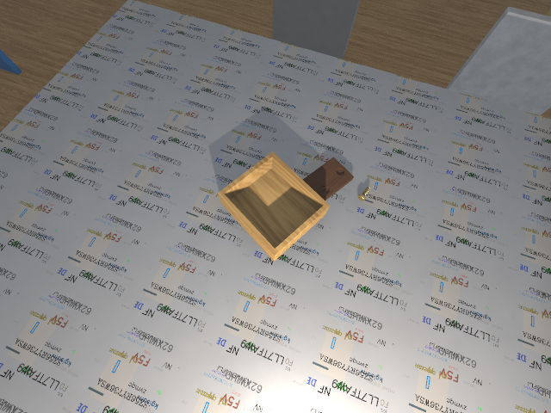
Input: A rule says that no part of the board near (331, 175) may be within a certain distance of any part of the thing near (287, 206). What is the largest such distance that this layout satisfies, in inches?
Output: About 0.5 inches.
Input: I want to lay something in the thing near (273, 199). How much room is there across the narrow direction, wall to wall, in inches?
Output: About 4.7 inches.
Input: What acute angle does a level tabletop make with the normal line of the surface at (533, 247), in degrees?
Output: About 90 deg.
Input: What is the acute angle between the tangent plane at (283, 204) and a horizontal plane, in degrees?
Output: About 0 deg.
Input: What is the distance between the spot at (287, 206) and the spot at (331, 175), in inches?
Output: About 4.5 inches.
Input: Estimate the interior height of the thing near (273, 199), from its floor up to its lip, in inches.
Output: About 1.7 inches.
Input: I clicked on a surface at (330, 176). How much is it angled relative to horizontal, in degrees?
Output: About 0 deg.
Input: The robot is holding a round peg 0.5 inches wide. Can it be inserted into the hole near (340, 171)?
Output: Yep.
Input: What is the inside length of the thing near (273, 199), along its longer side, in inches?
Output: About 5.5 inches.
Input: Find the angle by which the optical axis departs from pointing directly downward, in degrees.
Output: About 23 deg.
